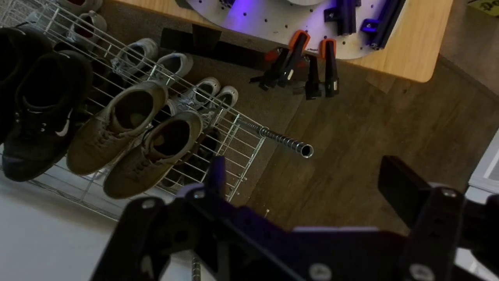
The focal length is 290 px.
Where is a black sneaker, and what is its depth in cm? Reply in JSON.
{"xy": [54, 87], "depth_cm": 59.9}
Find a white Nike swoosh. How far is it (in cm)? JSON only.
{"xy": [61, 134], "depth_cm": 63.9}
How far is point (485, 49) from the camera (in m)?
1.71
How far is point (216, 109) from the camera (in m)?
1.27
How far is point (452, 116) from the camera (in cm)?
175.0
